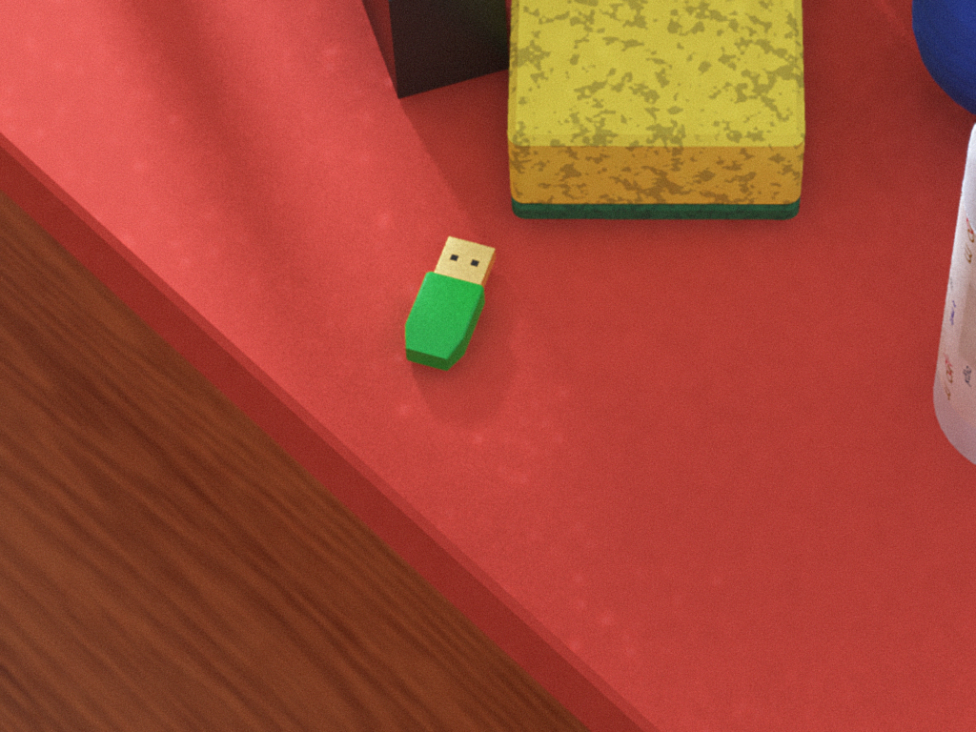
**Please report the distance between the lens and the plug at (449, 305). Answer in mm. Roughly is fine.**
Approx. 815 millimetres.

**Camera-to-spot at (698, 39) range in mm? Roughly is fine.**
Approx. 821 millimetres.

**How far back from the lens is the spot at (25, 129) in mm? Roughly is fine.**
Approx. 857 millimetres.

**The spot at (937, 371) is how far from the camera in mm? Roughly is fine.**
Approx. 796 millimetres.

